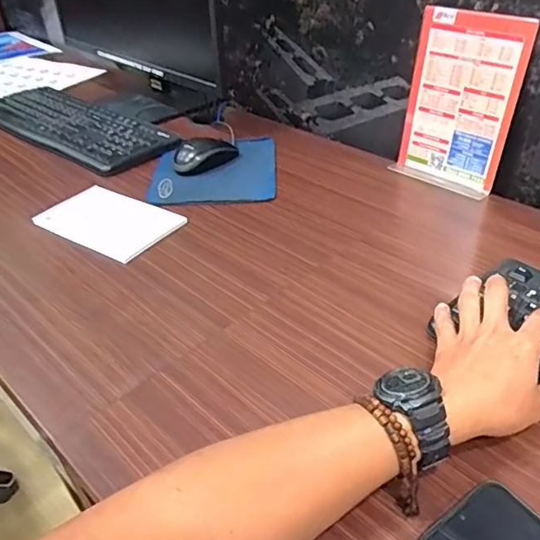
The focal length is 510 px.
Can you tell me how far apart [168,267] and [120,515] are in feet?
1.16

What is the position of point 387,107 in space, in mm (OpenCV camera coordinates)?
(182, -251, 790)

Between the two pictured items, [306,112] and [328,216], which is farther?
[306,112]

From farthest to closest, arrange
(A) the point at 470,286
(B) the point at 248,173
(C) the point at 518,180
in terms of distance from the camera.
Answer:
(B) the point at 248,173 → (C) the point at 518,180 → (A) the point at 470,286

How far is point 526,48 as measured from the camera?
1.968 feet

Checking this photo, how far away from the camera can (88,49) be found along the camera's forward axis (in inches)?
52.95

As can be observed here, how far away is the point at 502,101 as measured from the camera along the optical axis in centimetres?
63.8

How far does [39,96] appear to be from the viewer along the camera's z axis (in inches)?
43.96

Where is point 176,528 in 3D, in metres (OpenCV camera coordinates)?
(-0.050, 0.137, 0.265)

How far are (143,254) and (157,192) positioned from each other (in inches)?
5.31

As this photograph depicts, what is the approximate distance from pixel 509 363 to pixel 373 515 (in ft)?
0.48

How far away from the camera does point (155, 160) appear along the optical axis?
2.731 feet

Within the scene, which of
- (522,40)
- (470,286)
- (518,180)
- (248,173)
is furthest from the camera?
(248,173)

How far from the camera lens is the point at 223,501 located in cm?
27.5

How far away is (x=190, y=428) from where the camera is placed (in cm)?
42.1

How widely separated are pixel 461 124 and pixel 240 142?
0.34 meters

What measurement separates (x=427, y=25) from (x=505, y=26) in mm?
107

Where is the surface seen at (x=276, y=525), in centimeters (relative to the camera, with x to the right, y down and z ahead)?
(0.4, 14.6, 28.2)

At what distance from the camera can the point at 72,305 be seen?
1.727 feet

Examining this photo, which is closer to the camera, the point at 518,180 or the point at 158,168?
the point at 518,180

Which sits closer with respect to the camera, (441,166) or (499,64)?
(499,64)

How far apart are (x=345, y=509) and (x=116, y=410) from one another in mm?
213

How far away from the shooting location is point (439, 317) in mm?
444
